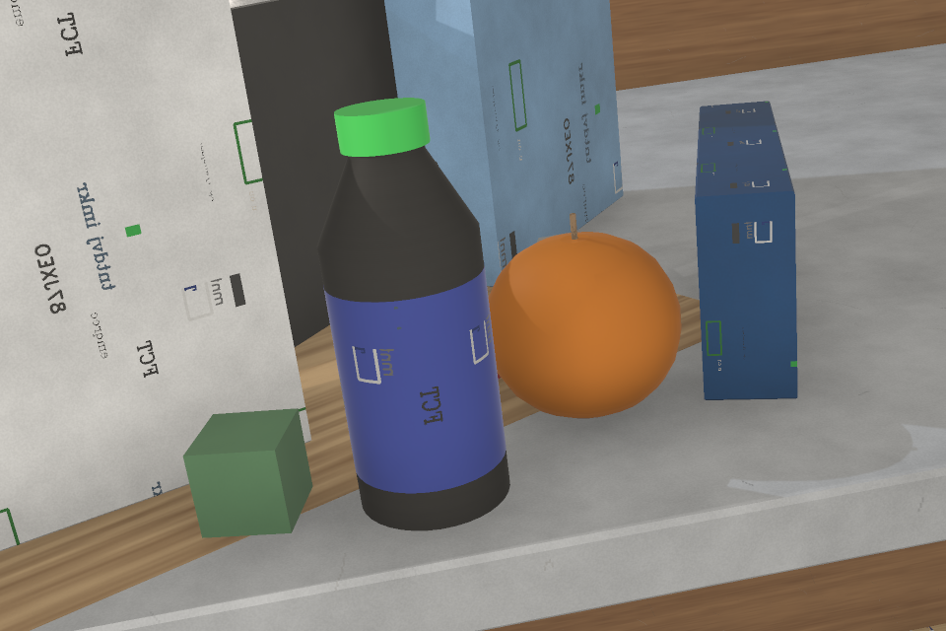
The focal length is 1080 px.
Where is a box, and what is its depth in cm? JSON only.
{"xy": [745, 255], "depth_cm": 41.9}
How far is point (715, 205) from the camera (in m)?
0.41
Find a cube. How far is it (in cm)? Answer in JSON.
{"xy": [249, 473], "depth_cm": 37.6}
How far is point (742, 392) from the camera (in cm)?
44.0
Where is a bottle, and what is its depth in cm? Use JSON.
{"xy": [411, 326], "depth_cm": 34.8}
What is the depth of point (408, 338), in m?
0.35
